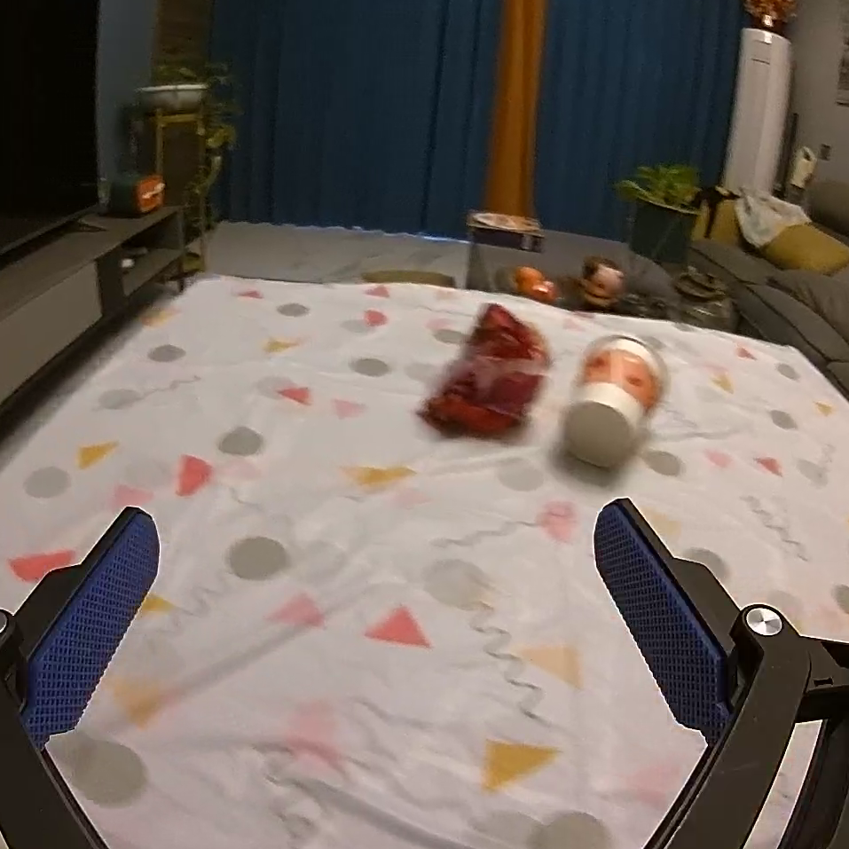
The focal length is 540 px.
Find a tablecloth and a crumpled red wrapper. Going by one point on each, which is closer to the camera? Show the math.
Tablecloth: pixel (349, 632), depth ~ 22.8 cm
Crumpled red wrapper: pixel (488, 376), depth ~ 36.4 cm
Comparison: 22.8 < 36.4
Closer to the camera: tablecloth
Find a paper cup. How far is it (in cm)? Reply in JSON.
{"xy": [612, 401], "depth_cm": 32.6}
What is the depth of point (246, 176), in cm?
316.1
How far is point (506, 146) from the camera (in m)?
2.916
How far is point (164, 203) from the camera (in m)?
2.125
